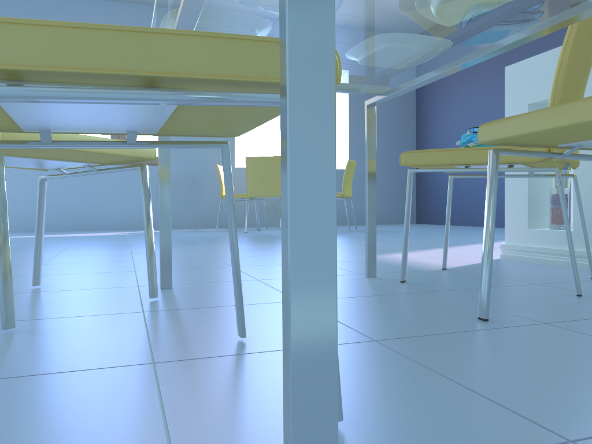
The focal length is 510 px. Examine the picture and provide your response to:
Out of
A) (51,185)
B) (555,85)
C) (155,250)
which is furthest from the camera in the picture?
(51,185)

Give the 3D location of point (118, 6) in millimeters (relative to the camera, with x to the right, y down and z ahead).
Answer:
(-1940, -2358, 5614)

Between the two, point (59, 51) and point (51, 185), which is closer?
point (59, 51)

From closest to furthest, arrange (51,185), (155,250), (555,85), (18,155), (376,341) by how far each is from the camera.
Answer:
(376,341) < (18,155) < (555,85) < (155,250) < (51,185)

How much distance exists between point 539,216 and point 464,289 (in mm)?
890

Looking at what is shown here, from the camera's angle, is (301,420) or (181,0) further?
(181,0)

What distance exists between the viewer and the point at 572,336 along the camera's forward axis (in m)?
0.86

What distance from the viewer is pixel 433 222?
6490 millimetres

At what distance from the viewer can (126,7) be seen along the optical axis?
564 centimetres

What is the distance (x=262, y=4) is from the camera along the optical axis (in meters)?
0.90

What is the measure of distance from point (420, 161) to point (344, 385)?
937 mm

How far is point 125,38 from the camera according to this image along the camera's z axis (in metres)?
0.44

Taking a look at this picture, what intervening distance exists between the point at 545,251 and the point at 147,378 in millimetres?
1697

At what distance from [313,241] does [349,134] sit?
6346mm

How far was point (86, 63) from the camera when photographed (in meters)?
0.43

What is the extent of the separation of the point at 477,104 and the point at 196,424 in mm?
5739

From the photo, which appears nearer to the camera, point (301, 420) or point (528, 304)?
point (301, 420)

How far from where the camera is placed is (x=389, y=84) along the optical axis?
4.92 feet

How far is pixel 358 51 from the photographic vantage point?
1.18m

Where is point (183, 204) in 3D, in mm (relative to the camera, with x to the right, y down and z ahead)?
(-1290, -196, 5880)

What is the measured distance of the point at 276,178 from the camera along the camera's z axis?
4691mm

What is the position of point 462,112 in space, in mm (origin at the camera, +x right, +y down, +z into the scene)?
(1912, -1261, 5899)

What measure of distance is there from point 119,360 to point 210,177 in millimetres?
5328
